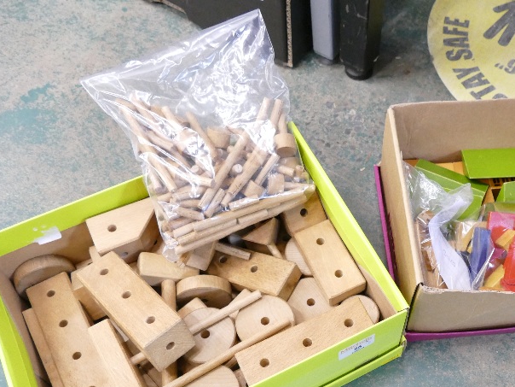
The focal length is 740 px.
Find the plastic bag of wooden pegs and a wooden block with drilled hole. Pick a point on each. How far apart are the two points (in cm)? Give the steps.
Plastic bag of wooden pegs: pixel (209, 131), depth: about 67.1 cm
Wooden block with drilled hole: pixel (70, 350), depth: about 65.1 cm
Gap across the image: about 22.9 cm
Depth gap = 67.1 - 65.1 = 2.0 cm
Distance = sqrt(gap across the image^2 + depth gap^2) = sqrt(22.9^2 + 2.0^2) = 23.0 cm
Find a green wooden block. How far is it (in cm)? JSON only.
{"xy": [501, 163], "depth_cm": 78.4}
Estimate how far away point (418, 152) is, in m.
0.79
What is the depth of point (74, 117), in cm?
85.7
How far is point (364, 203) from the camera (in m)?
0.81
